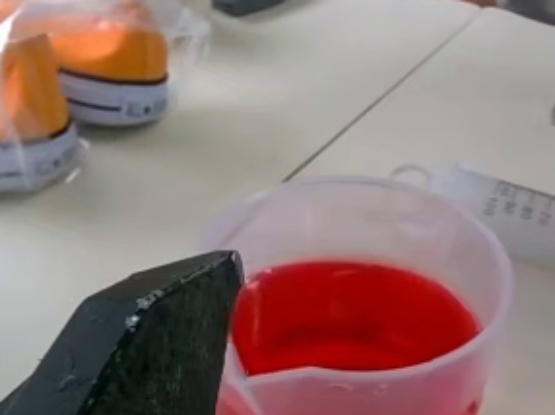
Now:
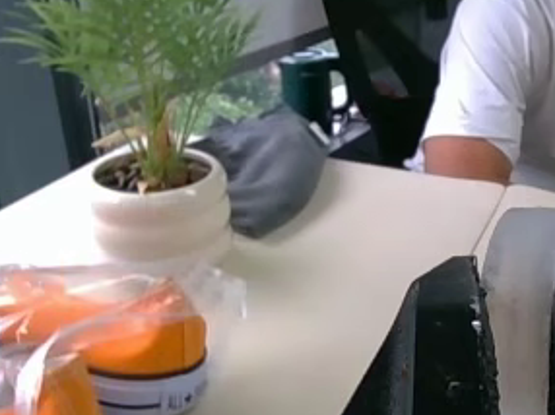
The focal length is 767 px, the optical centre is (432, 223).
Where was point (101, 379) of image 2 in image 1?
[68, 77]
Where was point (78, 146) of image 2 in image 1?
out of view
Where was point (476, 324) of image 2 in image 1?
on the gripper
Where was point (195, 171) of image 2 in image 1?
out of view
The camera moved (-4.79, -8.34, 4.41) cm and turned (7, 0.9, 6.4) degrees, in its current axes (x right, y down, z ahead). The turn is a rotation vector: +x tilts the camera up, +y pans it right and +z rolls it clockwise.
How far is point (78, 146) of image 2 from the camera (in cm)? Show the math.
Same point in image 1: out of view, so can't triangulate
Depth ≈ 95.5 cm
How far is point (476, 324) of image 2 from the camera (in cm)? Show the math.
Same point in image 1: it moves with the camera, so can't triangulate
Depth ≈ 7.9 cm
